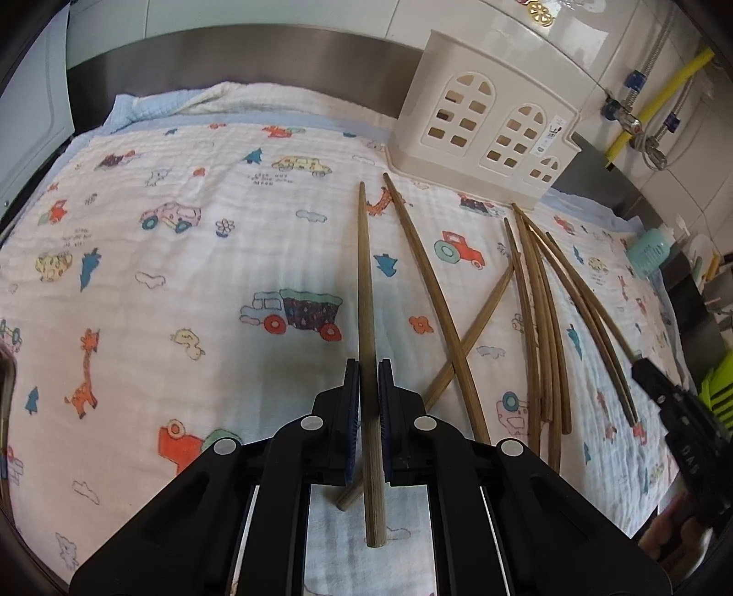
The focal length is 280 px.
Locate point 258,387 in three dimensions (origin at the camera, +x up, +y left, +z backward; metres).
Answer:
(-0.042, 0.052, -0.119)

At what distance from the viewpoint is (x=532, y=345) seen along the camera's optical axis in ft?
0.558

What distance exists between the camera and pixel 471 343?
0.164 meters

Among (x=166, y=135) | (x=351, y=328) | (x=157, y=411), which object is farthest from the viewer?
(x=166, y=135)

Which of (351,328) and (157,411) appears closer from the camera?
(157,411)

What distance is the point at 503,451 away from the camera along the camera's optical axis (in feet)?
0.197

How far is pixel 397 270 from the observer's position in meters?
0.181

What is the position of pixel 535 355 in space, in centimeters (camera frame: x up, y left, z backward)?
(-4.0, -11.3, -16.6)

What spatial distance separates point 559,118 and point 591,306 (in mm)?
192

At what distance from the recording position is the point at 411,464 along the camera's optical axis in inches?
2.48

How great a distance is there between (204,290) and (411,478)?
135 millimetres

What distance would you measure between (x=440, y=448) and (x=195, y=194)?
0.214 metres

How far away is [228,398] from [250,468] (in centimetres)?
6.1

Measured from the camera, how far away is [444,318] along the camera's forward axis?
0.165 metres

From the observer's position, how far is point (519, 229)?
25.6 centimetres

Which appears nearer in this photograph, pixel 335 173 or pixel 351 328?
pixel 351 328

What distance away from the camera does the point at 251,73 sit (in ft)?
0.776

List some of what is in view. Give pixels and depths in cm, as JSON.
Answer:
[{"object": "holder", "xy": [485, 133], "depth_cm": 20.6}]
